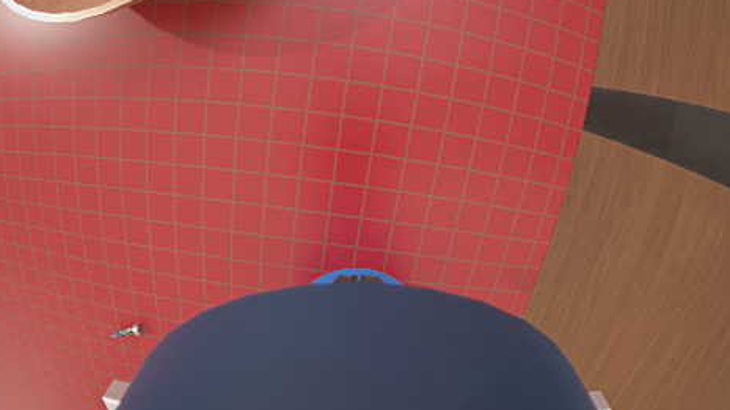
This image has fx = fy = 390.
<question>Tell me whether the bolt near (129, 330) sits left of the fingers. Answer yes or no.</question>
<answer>yes</answer>
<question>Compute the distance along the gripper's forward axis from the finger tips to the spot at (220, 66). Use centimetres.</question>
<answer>~6.8 cm</answer>
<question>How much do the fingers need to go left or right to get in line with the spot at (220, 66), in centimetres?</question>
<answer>left 6.1 cm</answer>
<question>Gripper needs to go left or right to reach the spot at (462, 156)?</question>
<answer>right</answer>
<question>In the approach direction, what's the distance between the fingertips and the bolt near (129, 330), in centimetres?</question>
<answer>~5.7 cm</answer>
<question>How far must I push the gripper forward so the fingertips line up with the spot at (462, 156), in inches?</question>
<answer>~2.8 in</answer>
